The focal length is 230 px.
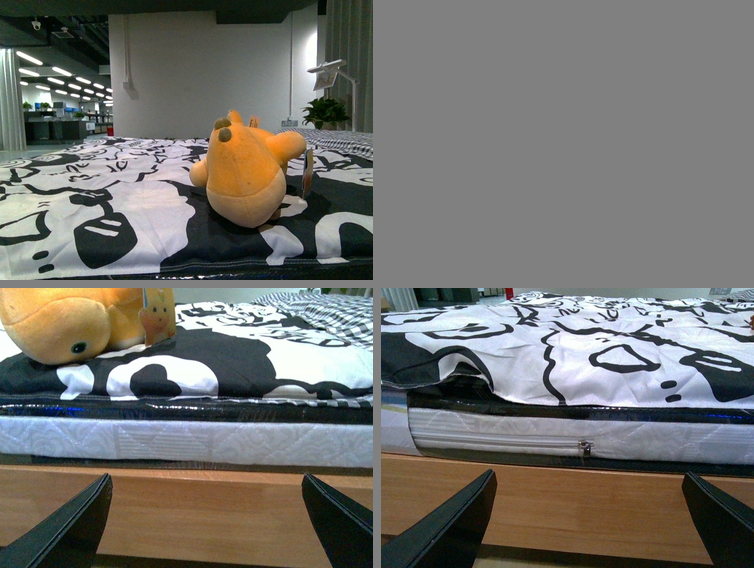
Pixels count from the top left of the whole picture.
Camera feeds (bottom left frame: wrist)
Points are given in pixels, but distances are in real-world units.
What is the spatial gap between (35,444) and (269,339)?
1.034 ft

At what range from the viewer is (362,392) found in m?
0.236

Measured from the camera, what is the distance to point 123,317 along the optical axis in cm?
26.9

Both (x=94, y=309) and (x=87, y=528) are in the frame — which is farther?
(x=94, y=309)

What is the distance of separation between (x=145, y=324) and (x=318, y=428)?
22.8 cm

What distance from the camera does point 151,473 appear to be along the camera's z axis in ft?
0.801

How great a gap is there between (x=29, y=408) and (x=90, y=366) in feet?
0.242

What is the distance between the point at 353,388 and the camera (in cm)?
23.4

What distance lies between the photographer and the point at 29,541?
0.063 metres

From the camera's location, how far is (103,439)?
0.239 metres

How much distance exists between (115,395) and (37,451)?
4.32 inches

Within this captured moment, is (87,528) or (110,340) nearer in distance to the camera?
(87,528)

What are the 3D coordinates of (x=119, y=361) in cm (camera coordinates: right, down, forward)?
(-7.3, -7.5, 25.0)

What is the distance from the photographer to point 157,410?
8.94 inches

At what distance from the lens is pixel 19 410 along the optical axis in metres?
0.234

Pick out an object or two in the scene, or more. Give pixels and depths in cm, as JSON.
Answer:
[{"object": "plush toy", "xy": [64, 323], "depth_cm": 22.1}]

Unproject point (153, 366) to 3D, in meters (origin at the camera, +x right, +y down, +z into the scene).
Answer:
(-0.035, -0.066, 0.242)

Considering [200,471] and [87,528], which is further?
[200,471]
